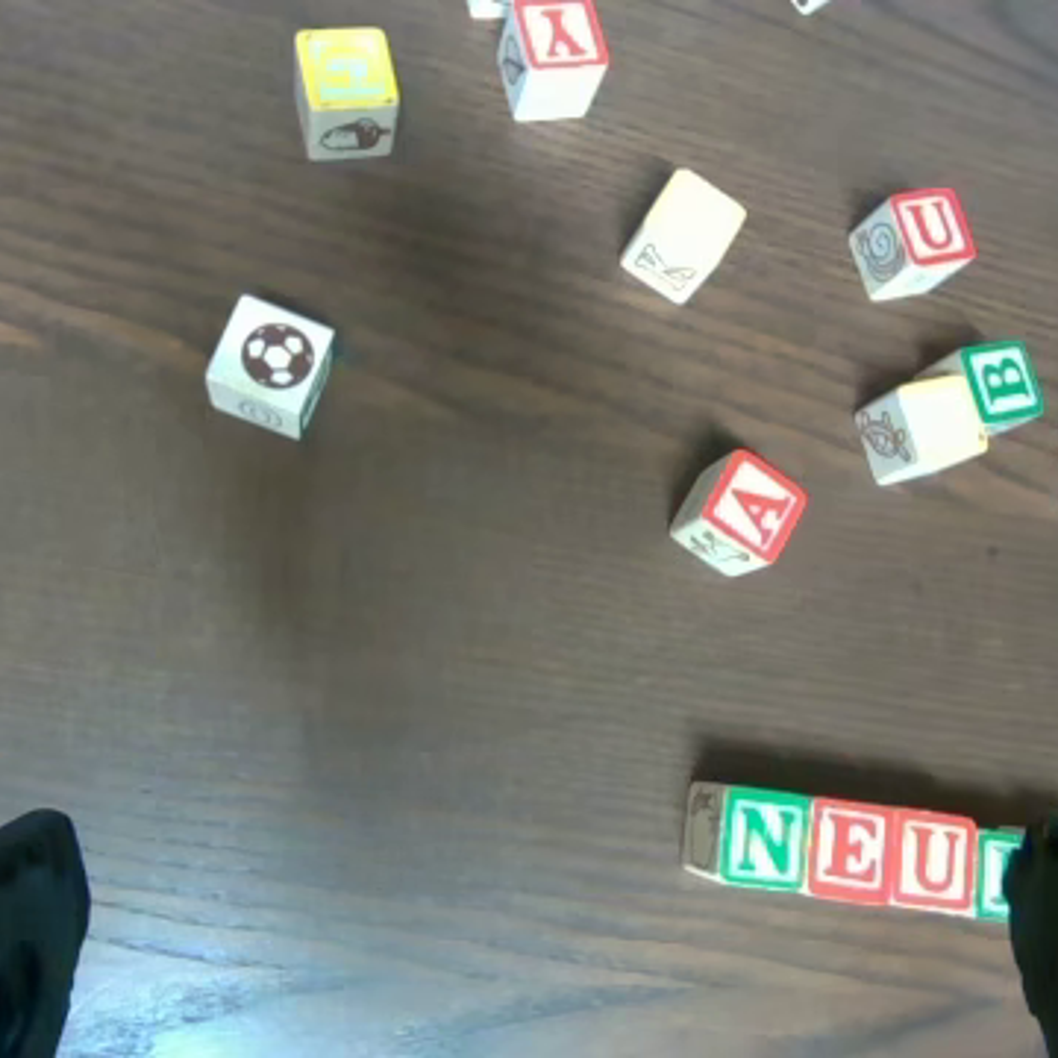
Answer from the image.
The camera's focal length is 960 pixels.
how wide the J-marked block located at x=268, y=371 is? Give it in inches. 1.3 inches
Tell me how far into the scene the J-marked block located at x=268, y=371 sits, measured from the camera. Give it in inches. 11.3 inches
